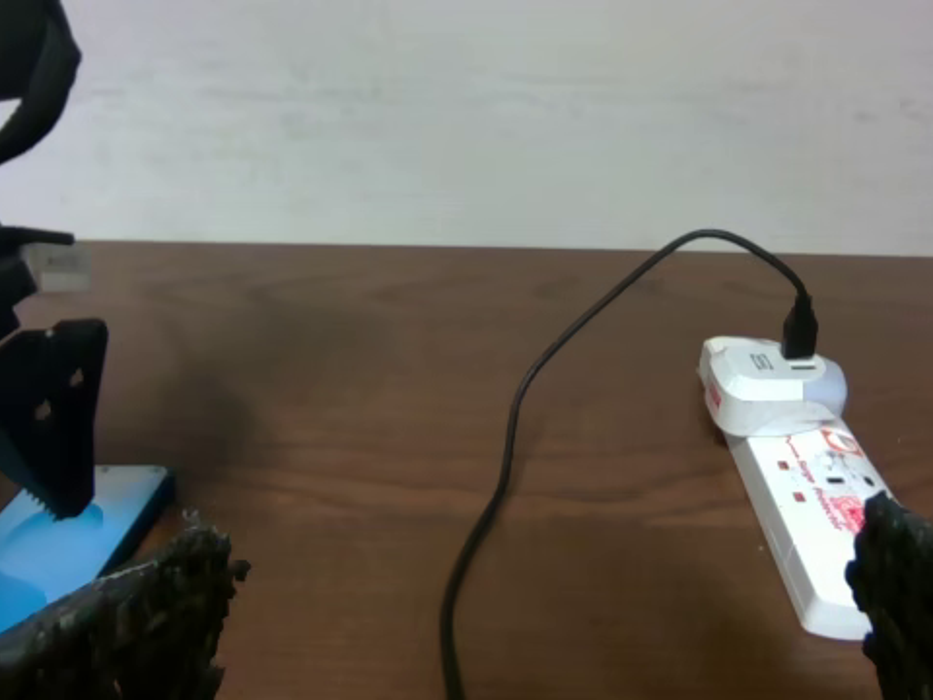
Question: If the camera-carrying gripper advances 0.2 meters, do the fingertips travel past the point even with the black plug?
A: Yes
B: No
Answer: B

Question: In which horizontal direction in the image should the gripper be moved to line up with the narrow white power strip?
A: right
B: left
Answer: A

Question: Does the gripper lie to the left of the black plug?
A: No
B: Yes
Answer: B

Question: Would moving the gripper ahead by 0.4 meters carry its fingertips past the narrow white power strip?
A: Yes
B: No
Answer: A

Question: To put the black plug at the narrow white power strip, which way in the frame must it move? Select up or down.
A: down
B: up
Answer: A

